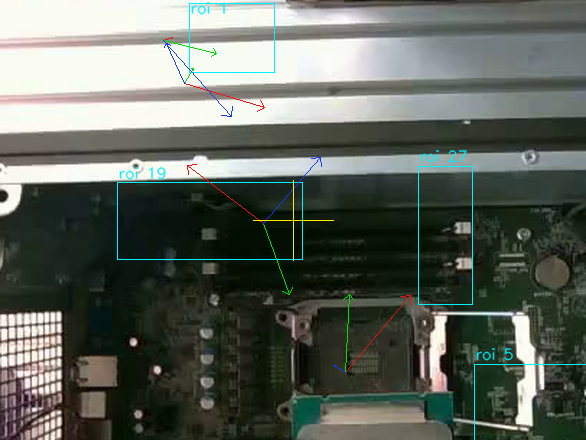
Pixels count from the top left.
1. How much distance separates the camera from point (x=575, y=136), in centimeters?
approximately 19.2 cm
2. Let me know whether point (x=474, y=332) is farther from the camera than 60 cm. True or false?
false
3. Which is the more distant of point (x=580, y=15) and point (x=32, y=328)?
point (x=580, y=15)
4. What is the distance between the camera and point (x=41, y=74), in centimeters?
approximately 39.3 cm
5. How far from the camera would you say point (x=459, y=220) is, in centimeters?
approximately 33.6 cm
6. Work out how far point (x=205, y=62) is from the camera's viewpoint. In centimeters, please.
approximately 38.6 cm
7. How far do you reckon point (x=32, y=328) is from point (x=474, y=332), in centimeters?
approximately 24.0 cm
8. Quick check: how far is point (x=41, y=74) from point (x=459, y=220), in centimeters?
approximately 28.7 cm
